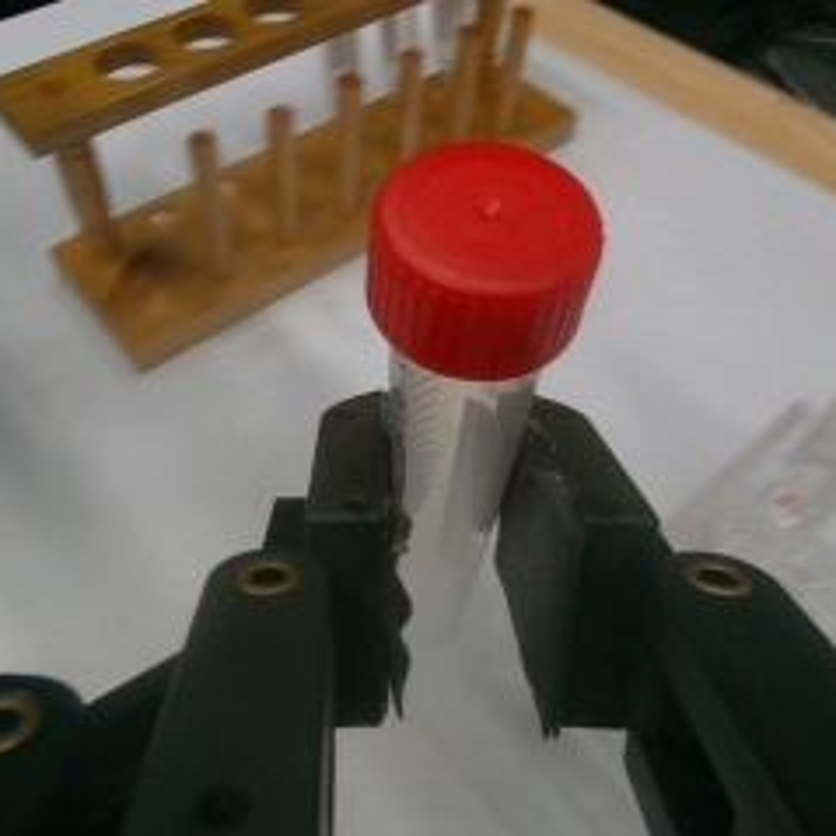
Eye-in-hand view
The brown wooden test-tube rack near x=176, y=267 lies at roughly 29.1 cm from the camera.
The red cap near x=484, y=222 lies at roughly 5.7 cm from the camera.
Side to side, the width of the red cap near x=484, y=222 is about 1.7 cm.
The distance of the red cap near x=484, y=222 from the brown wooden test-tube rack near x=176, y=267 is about 25.2 cm.
